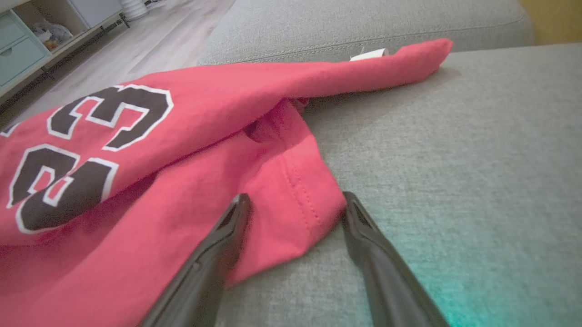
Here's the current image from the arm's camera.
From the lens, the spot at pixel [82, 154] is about 12 cm away.
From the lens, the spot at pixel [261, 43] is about 35 cm away.
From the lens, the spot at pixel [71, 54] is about 195 cm away.
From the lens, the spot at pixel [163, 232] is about 9 cm away.
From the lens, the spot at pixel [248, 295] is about 8 cm away.
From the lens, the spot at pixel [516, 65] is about 16 cm away.
